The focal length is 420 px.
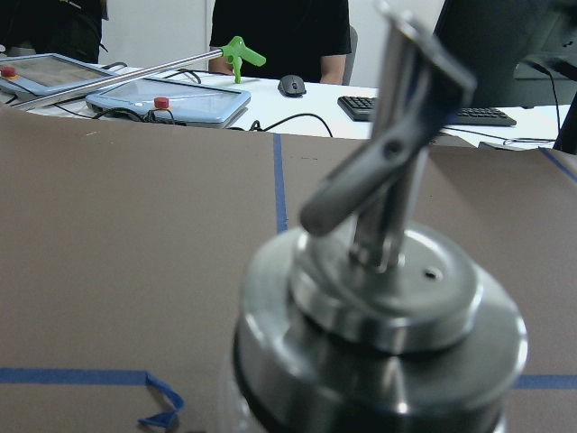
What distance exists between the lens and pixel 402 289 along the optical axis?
13.4 centimetres

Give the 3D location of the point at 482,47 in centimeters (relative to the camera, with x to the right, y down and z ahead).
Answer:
(28.6, -24.8, 61.6)

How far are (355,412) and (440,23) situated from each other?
1.946ft

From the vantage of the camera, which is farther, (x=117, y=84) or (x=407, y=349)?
(x=117, y=84)

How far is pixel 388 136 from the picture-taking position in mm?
121

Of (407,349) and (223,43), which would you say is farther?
(223,43)

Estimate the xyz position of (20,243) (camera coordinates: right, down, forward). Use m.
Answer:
(-0.214, 0.022, 0.331)

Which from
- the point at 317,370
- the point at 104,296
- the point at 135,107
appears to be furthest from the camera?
the point at 135,107

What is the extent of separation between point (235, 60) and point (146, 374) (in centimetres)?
98.9

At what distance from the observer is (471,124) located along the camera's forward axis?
101.9 cm

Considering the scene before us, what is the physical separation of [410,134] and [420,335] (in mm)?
59

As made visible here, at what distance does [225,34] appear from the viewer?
4.561 ft

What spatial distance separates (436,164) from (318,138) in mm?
164

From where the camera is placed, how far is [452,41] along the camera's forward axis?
23.35 inches

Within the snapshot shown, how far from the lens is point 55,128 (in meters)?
0.523

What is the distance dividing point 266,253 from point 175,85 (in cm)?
91.7

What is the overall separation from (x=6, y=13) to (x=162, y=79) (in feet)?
2.558

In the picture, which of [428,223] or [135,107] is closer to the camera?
[428,223]

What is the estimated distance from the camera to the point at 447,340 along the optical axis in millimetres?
129

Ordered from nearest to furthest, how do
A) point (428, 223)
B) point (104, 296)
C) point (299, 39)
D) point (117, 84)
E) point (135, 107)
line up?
point (104, 296)
point (428, 223)
point (135, 107)
point (117, 84)
point (299, 39)

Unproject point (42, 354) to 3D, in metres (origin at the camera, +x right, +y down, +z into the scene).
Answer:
(-0.147, 0.083, 0.248)

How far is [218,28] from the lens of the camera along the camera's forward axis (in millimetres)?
1385

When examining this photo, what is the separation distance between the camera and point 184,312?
0.288m
